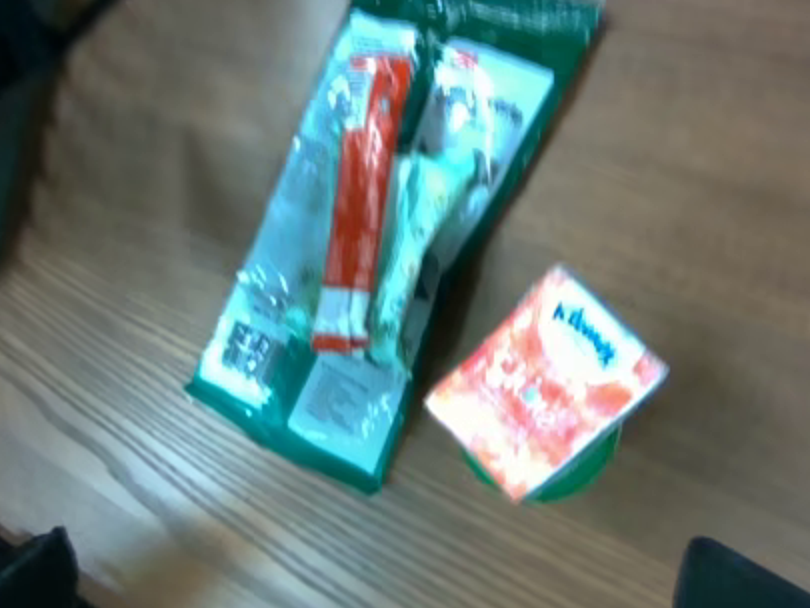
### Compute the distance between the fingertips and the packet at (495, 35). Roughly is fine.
about 0.32m

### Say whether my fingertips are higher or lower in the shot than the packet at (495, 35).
lower

